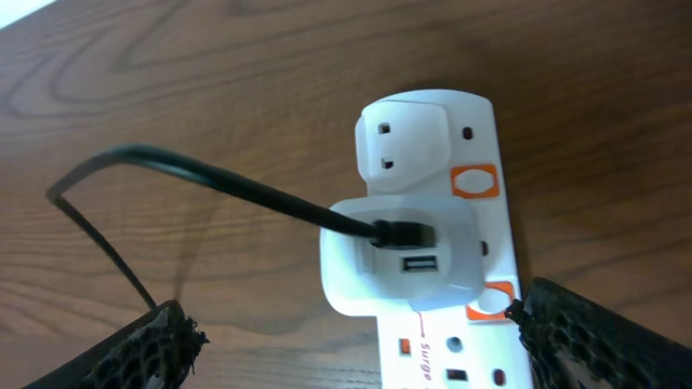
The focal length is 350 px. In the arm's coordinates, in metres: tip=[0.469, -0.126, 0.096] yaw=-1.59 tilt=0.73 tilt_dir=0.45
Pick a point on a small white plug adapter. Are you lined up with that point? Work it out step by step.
Small white plug adapter: pixel (381, 281)
Where the gripper would land if lowered vertically: (388, 304)
Error right in the picture ≈ -0.003 m
Error up in the picture ≈ 0.009 m
Picture right, in the arm's axes = (cos(yaw), sin(yaw)) = (cos(-1.59), sin(-1.59)) = (-0.019, -1.000)
Picture up, in the arm's axes = (-sin(yaw), cos(yaw)) = (1.000, -0.019)
Move = error right × picture right + error up × picture up = -0.003 × (-0.019, -1.000) + 0.009 × (1.000, -0.019) = (0.009, 0.003) m
Goal = tip + move = (0.469, -0.126) + (0.009, 0.003) = (0.478, -0.123) m
Distance to move = √(0.009² + 0.003²) = 0.009 m
Lined up (within 0.02 m)? 0.009 < 0.02, so yes
